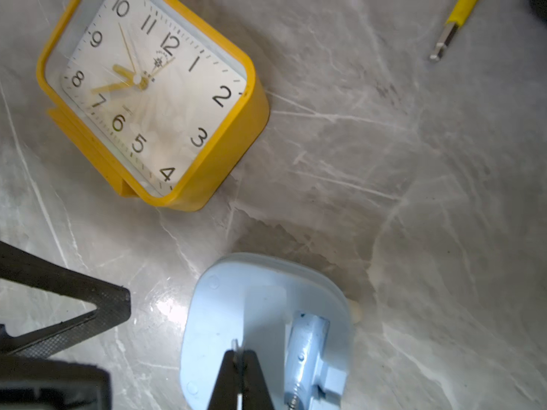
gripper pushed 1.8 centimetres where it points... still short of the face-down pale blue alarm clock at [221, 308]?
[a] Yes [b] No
[a]
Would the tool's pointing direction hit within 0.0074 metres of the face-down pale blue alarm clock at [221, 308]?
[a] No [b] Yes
[a]
